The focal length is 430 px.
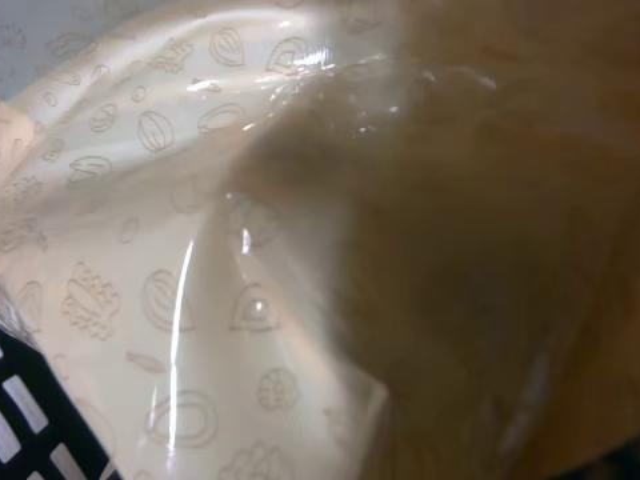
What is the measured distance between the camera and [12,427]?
0.163 metres

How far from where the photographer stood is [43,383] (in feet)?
0.635

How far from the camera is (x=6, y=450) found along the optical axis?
15.4 centimetres

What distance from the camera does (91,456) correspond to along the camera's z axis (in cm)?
19.4

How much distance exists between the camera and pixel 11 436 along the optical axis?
160 millimetres
